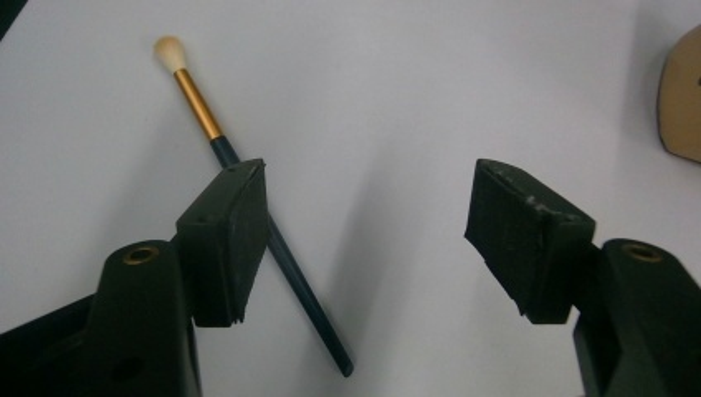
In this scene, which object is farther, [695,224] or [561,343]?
[695,224]

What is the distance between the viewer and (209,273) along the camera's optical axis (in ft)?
0.243

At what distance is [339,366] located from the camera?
13.9 centimetres

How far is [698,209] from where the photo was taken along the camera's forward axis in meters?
0.181

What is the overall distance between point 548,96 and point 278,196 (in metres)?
0.146

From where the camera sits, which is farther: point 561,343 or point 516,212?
point 561,343

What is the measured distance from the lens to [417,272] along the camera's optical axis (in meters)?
0.153

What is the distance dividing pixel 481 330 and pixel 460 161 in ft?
0.246

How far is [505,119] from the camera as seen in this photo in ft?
0.581

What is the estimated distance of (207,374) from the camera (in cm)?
13.4

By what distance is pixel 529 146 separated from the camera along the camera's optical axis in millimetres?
176

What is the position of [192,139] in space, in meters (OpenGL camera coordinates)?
(-0.068, 0.025, -0.155)

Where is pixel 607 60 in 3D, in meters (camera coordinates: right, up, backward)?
(0.142, 0.076, -0.196)

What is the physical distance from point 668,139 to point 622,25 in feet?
0.236

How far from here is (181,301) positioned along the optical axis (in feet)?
0.196

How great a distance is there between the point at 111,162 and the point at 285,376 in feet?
0.367

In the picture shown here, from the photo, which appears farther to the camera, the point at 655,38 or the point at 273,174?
the point at 655,38

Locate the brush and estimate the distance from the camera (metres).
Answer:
(199,111), 0.152 metres
